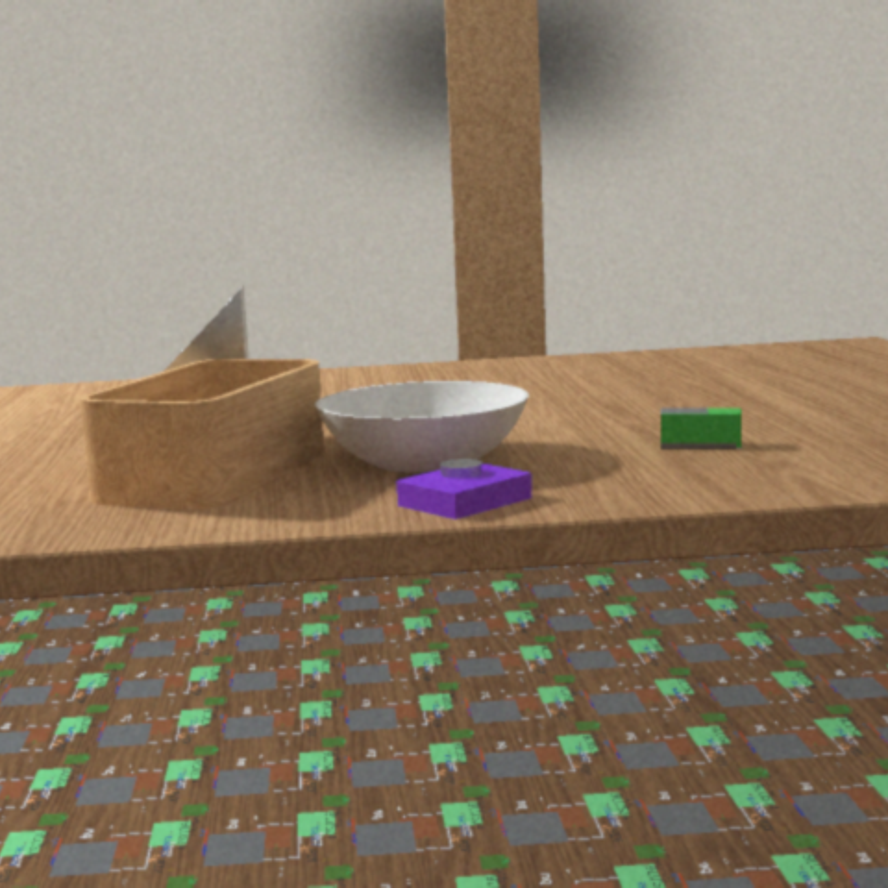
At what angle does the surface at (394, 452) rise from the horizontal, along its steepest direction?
approximately 48 deg

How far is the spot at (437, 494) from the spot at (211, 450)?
approximately 6.6 inches

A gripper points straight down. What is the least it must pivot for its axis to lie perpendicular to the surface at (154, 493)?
approximately 90 deg

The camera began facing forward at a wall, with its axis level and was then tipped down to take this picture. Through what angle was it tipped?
approximately 12 deg

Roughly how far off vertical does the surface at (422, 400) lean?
approximately 28 deg

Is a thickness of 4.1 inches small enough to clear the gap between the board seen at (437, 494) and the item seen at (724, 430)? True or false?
true

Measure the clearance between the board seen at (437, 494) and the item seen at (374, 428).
approximately 1.0 inches

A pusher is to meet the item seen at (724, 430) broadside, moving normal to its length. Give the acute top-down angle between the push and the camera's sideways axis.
approximately 79 deg

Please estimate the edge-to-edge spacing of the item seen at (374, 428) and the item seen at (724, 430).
approximately 4.2 inches

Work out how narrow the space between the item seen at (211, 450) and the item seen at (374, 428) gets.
approximately 0.3 inches

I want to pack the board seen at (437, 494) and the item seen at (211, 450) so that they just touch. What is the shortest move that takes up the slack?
approximately 4.9 inches

